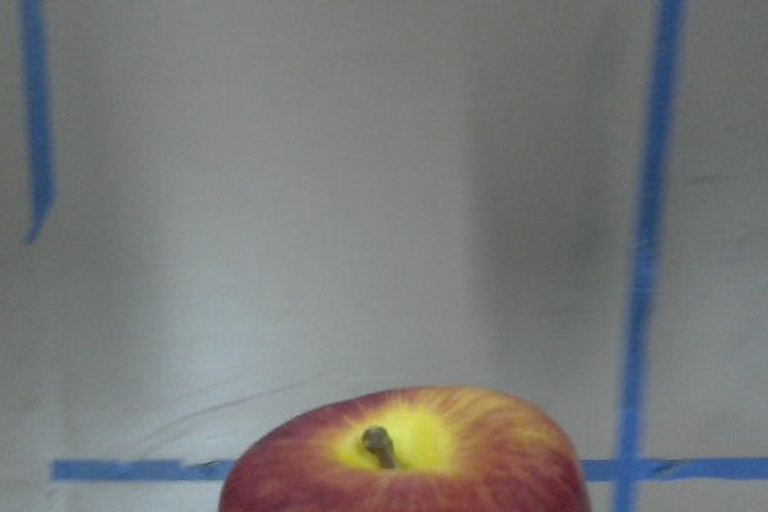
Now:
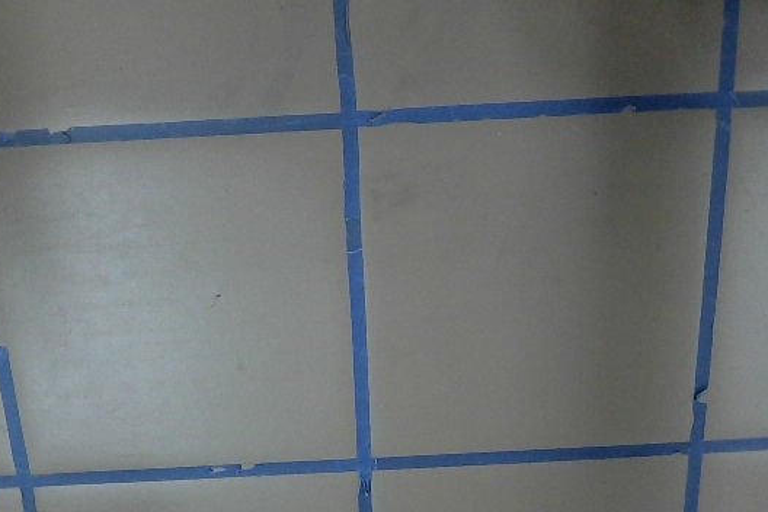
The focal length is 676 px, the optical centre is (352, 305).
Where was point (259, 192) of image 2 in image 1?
out of view
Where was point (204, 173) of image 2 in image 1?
out of view
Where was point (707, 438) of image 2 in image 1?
out of view
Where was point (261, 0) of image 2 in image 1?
[517, 303]
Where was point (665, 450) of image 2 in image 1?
out of view
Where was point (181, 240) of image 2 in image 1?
out of view
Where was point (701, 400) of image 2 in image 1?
out of view
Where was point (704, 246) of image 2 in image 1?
out of view
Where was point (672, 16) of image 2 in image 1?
out of view
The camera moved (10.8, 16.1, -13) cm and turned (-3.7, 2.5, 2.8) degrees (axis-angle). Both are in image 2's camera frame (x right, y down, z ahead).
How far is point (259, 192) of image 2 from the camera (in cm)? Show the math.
In image 1: out of view, so can't triangulate
Depth: about 43.2 cm
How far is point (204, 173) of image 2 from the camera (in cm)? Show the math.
In image 1: out of view, so can't triangulate
Depth: about 42.9 cm
